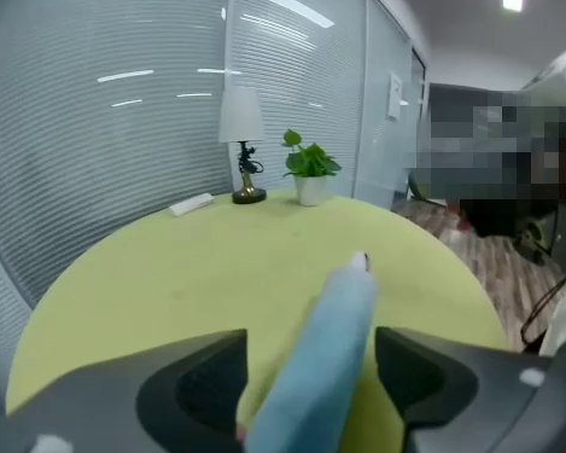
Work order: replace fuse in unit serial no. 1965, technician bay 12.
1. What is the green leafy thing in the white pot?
A potted plant.
2. How far off is the surface at (402, 272) from whoever took this picture?
27.6 centimetres.
3. Roughly how far is the surface at (371, 179) from the surface at (281, 210) in the actual scene?
153.1 centimetres.
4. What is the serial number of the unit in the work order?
The unit's serial number is 1965.
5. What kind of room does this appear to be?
It looks like an office with glass partitions and blinds.
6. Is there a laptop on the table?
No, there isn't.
7. Which is closer to where the photo was taken from, the spot at pixel (336, 319) or the surface at (151, 312)?
The spot at pixel (336, 319).
8. What is the direct line distance between the surface at (402, 272) and the spot at pixel (336, 319)?
20.8 centimetres.
